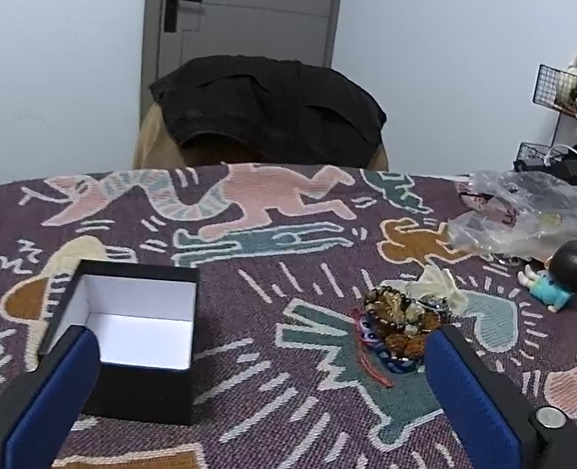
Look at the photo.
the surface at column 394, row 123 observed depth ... 153 centimetres
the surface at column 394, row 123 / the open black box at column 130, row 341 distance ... 142 centimetres
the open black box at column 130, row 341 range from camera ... 33 centimetres
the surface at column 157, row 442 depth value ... 25 centimetres
